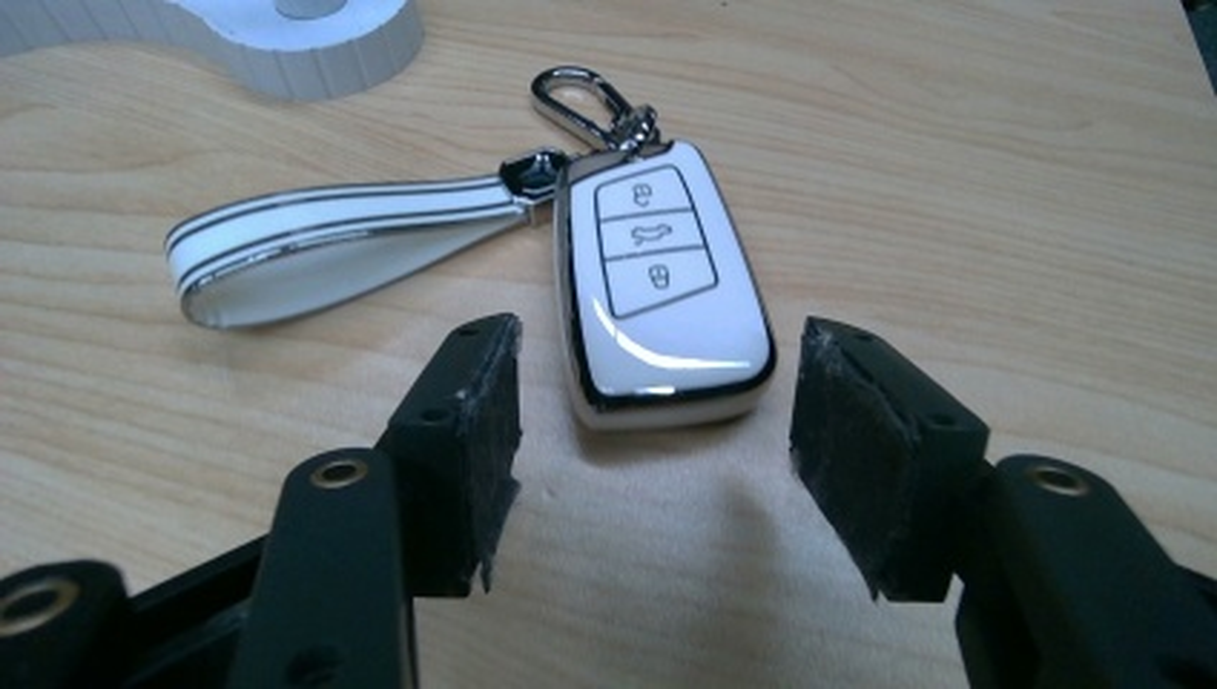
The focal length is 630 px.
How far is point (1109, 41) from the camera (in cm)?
21.1
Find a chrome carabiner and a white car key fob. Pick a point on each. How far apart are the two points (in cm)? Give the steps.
Chrome carabiner: at (632, 133), depth: about 16.1 cm
White car key fob: at (661, 308), depth: about 12.0 cm
Difference across the image: about 4.8 cm
Depth difference = 16.1 - 12.0 = 4.1 cm
Total distance = sqrt(difference across the image^2 + depth difference^2) = sqrt(4.8^2 + 4.1^2) = 6.3 cm
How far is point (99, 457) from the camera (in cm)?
11.8
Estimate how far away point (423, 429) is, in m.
0.069
